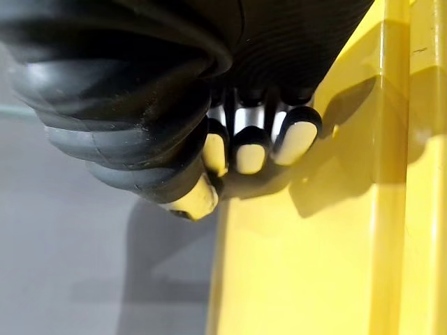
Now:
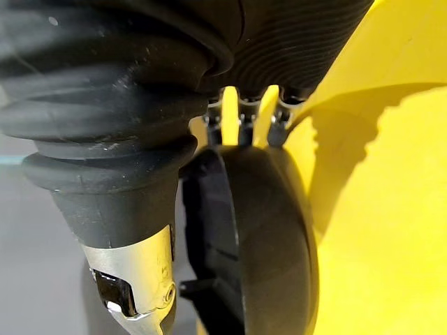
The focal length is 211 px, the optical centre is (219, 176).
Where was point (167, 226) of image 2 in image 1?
on the gripper
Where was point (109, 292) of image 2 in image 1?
on the gripper
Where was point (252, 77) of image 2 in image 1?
on the gripper
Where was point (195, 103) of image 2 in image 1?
on the gripper
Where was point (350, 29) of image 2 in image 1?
on the gripper
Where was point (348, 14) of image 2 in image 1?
on the gripper
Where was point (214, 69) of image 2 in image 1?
on the gripper
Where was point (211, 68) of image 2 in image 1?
on the gripper
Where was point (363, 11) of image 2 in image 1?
on the gripper
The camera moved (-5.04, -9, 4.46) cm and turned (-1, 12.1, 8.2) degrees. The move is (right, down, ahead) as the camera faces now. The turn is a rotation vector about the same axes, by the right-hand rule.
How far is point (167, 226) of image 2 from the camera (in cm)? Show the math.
In image 1: it moves with the camera, so can't triangulate
Estimated depth ≈ 7.8 cm
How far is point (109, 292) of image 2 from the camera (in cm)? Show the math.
In image 1: it moves with the camera, so can't triangulate
Estimated depth ≈ 8.1 cm
